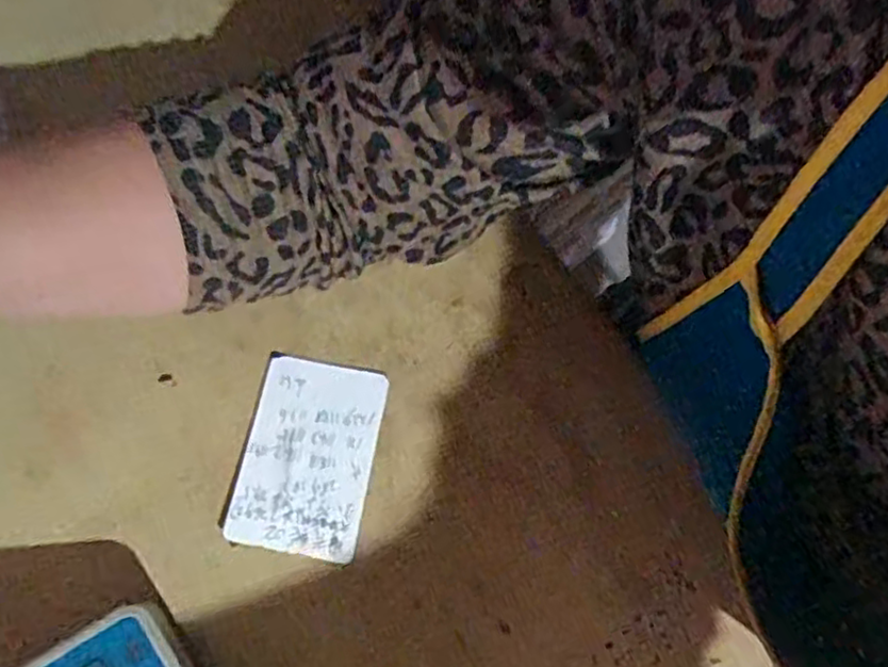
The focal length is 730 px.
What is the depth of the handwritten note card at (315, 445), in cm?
34.7
